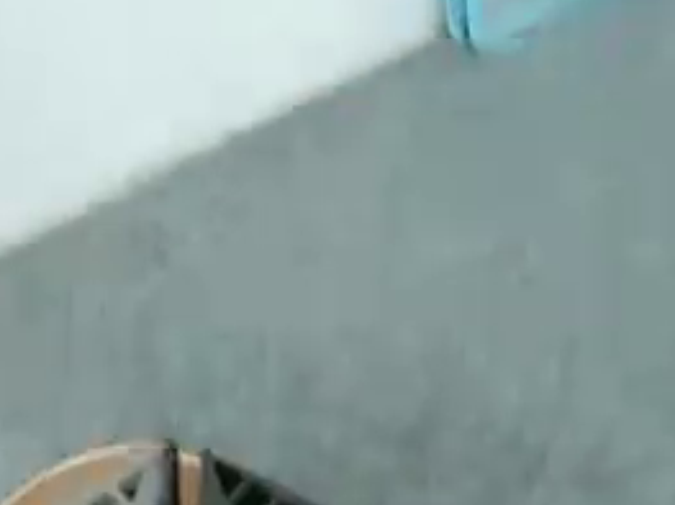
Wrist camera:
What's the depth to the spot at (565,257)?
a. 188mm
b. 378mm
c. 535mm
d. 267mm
c.
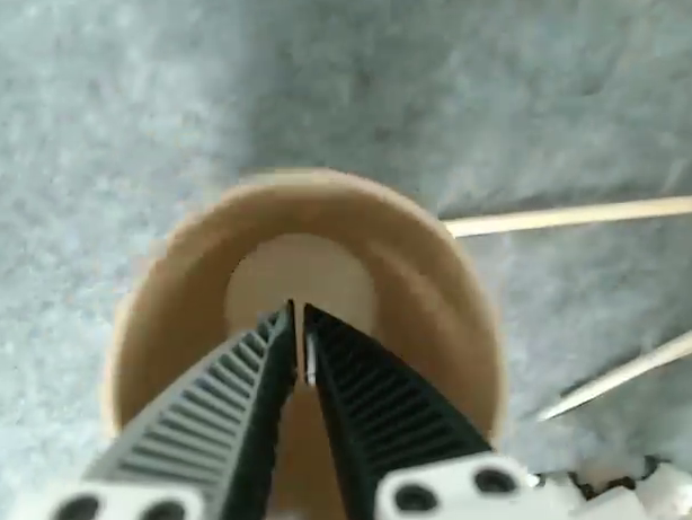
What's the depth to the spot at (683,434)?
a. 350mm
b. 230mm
b.
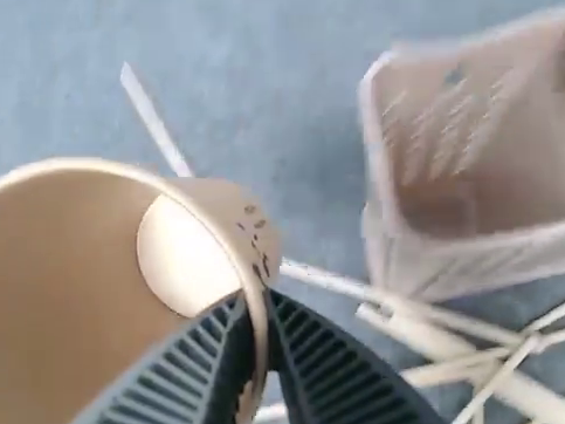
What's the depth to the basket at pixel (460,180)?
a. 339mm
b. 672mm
a.
